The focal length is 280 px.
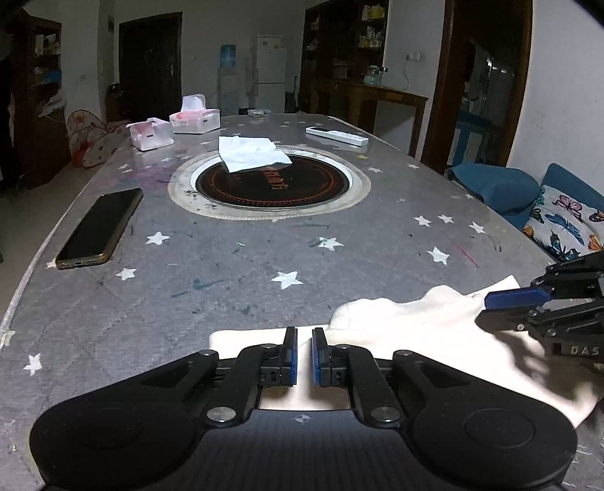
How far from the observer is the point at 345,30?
274.4 centimetres

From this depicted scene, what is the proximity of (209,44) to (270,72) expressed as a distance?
1.136 meters

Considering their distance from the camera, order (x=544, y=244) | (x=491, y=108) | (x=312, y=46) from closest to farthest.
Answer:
1. (x=544, y=244)
2. (x=491, y=108)
3. (x=312, y=46)

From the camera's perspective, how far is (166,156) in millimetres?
490

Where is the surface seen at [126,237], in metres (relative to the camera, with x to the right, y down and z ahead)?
(-0.196, -0.031, 0.266)

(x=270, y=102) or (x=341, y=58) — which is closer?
(x=341, y=58)

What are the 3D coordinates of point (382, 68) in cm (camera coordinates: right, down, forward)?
(76.5, -191.0, 216.4)

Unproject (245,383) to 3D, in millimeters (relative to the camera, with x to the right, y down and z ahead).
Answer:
(-17, 35, 76)

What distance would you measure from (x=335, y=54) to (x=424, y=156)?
2.439 m

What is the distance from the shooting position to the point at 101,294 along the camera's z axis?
0.198m

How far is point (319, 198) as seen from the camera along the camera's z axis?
363 millimetres

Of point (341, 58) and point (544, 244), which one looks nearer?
point (544, 244)

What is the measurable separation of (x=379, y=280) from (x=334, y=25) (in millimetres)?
4325

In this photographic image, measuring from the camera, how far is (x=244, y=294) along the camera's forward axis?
21.5 centimetres

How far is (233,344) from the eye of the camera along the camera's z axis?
0.163m

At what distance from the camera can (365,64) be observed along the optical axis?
2.676 metres

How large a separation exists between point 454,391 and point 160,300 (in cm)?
20.8

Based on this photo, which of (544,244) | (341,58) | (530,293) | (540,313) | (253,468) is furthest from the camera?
(341,58)

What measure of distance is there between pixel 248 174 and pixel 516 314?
1.302 feet

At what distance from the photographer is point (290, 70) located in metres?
3.865

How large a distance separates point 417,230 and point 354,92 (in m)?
1.968

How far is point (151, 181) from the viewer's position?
0.388m

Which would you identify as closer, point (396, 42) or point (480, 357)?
point (480, 357)
